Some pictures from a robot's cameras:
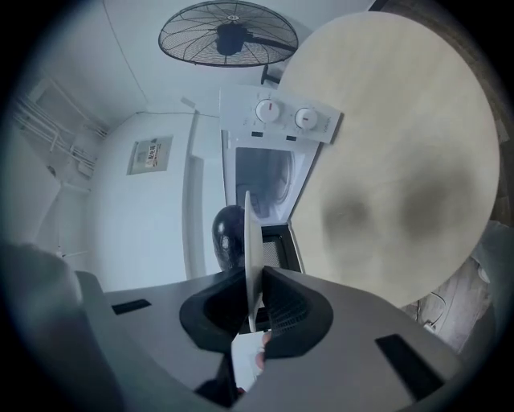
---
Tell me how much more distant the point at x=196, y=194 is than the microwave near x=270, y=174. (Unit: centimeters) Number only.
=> 65.2
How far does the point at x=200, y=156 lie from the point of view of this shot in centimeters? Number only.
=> 122.0
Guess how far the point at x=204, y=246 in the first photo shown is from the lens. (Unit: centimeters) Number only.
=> 116.2
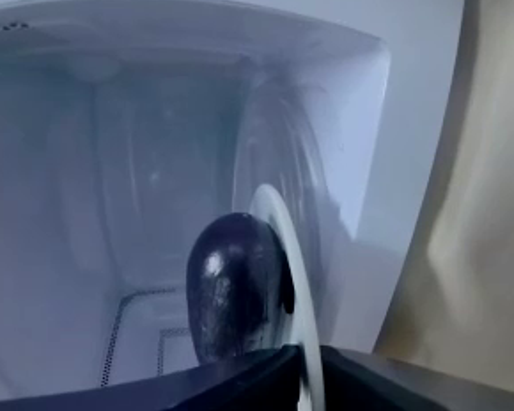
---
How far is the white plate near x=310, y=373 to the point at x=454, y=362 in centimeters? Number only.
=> 7.1
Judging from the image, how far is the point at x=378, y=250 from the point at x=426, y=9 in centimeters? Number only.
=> 9.1
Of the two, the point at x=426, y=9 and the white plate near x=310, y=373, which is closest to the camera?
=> point at x=426, y=9
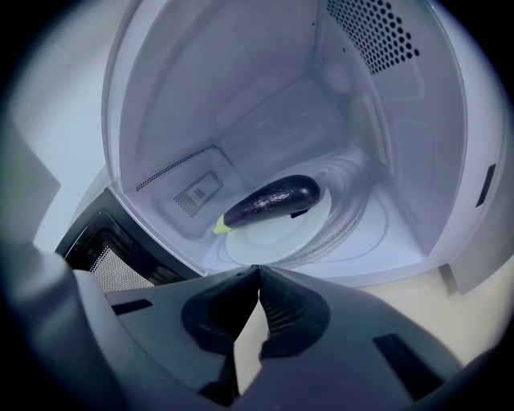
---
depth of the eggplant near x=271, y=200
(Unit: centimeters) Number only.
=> 13.1
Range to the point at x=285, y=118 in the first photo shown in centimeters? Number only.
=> 19.2
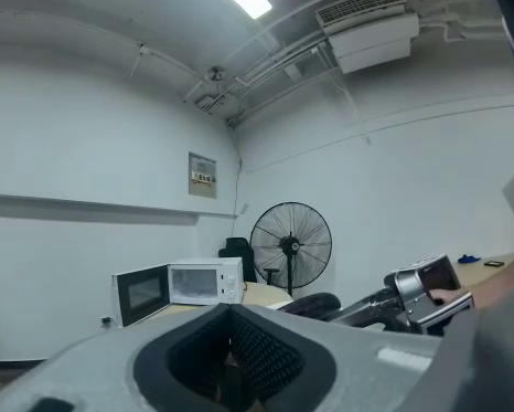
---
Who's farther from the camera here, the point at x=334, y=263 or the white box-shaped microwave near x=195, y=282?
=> point at x=334, y=263
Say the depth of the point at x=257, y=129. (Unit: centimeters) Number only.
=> 255.9
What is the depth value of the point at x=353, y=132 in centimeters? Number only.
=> 182.1
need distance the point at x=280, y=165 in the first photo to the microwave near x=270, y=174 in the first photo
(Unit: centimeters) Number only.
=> 11.2
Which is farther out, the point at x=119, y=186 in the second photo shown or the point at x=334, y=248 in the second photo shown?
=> point at x=119, y=186 in the second photo shown
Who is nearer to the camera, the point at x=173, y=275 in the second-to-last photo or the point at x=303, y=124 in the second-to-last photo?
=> point at x=173, y=275 in the second-to-last photo
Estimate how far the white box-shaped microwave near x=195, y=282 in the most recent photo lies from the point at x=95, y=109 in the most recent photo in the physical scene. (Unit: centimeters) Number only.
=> 186.2
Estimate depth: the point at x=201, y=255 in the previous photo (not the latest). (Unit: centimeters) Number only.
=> 20.4
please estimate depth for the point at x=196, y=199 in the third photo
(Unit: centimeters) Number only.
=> 23.9
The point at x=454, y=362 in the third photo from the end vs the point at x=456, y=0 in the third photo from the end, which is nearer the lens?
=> point at x=456, y=0 in the third photo from the end
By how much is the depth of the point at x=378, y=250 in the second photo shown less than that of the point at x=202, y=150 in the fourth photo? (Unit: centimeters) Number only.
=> 201.6
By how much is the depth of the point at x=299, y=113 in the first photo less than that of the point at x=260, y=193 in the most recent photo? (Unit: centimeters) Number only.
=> 224.1
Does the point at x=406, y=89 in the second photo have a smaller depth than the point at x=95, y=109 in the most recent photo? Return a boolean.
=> True
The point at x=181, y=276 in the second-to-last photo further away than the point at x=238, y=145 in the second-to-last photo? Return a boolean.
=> False
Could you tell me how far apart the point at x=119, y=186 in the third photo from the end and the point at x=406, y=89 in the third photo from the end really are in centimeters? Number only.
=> 32.5
